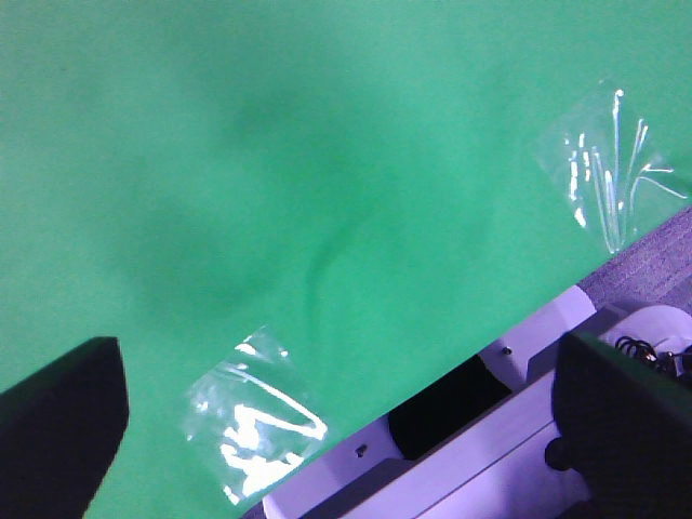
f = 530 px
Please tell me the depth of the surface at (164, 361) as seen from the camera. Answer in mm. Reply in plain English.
The surface at (164, 361) lies at roughly 242mm from the camera.

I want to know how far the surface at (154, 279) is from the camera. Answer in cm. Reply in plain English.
The camera is separated from the surface at (154, 279) by 23.8cm.

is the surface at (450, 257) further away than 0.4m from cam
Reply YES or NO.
NO.

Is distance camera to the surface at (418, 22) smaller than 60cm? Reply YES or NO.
YES.

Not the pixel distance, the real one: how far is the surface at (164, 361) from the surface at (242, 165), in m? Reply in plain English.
Straight-line distance, the surface at (164, 361) to the surface at (242, 165): 0.095m.

